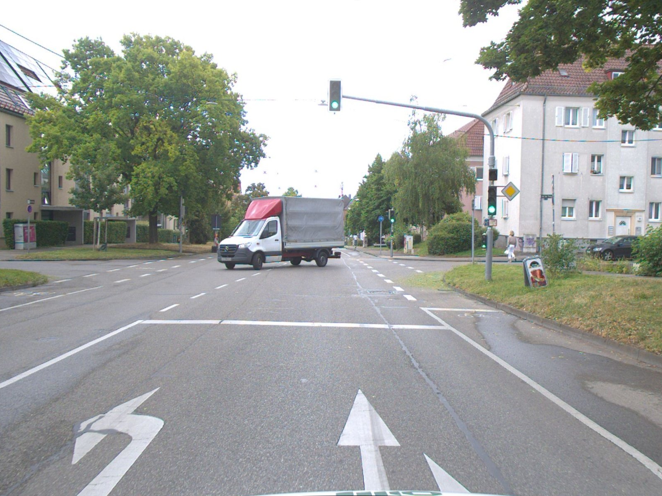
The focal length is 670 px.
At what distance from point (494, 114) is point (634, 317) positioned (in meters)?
41.8

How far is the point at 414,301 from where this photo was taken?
17266 millimetres

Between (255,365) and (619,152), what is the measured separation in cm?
4146

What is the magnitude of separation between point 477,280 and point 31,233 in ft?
106

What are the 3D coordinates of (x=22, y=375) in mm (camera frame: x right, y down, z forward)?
(-3419, 1346, 7539)

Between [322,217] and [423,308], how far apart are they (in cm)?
1727

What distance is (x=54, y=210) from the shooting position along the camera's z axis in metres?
50.9

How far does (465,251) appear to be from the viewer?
4392cm

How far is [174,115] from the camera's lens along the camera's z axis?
46133mm

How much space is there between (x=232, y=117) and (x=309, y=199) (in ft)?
58.8

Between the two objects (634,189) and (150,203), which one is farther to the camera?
(150,203)

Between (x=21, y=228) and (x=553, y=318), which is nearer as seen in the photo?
(x=553, y=318)

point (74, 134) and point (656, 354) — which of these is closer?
point (656, 354)

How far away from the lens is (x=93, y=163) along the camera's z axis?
45100 mm

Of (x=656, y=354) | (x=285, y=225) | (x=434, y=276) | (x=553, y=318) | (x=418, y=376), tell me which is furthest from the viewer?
(x=285, y=225)

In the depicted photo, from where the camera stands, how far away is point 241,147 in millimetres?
49632

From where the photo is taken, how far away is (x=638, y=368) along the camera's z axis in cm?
842

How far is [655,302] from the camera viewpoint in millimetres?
11681

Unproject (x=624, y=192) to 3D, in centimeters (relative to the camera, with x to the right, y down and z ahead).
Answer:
(1957, -351, 4390)

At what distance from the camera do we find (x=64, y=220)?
5368cm

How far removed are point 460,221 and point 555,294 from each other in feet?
98.1

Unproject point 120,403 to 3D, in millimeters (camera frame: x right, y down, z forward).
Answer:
(-1966, 1385, 6329)

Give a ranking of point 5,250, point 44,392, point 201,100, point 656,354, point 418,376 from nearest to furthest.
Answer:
1. point 44,392
2. point 418,376
3. point 656,354
4. point 5,250
5. point 201,100
